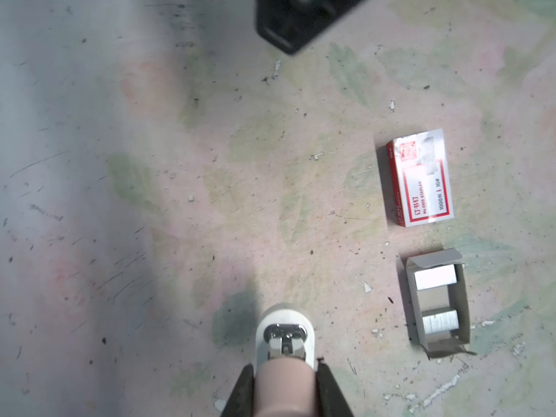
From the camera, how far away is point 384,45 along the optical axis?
16.5 centimetres

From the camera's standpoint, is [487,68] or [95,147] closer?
[487,68]

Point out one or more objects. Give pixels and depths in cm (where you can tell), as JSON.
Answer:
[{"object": "red-and-white staple box", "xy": [421, 179], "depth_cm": 15.1}, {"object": "staples", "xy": [439, 322], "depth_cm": 15.7}, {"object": "stapler", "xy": [283, 335]}]

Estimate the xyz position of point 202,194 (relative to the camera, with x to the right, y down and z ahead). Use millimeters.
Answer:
(-53, -8, 177)

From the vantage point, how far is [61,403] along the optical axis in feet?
0.618

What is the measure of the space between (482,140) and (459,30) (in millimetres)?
65

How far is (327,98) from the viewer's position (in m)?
0.169

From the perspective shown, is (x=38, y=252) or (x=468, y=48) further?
(x=38, y=252)

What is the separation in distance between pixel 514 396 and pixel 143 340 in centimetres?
27.1

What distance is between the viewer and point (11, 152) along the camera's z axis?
188mm

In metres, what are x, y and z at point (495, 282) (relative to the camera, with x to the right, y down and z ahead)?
(0.147, 0.047, 0.160)

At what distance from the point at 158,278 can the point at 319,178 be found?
0.438 feet

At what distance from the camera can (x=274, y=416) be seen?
0.213ft

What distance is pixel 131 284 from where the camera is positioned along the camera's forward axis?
182 mm

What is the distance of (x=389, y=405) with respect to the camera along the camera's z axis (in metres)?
0.166

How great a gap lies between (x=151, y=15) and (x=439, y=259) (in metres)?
0.240

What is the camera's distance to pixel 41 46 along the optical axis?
18.5cm
